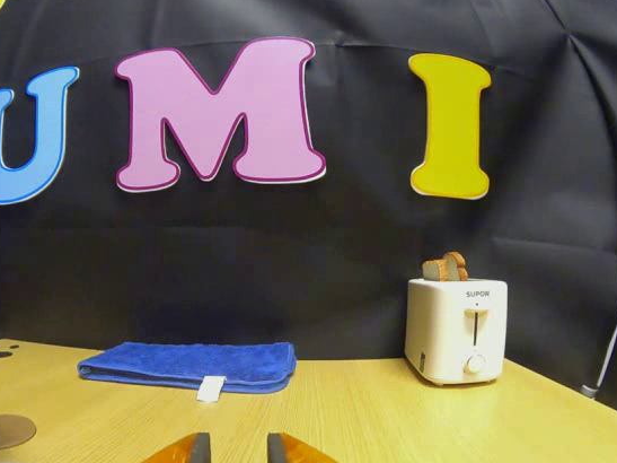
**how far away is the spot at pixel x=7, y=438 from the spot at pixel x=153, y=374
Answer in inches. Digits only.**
10.6

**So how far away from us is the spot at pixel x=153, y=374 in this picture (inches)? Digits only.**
18.4

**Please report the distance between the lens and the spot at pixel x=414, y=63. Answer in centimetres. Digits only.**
59.4

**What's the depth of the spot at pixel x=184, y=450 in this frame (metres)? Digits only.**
0.108

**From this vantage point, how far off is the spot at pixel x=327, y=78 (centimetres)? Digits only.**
60.4

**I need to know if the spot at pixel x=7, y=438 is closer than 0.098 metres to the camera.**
nope

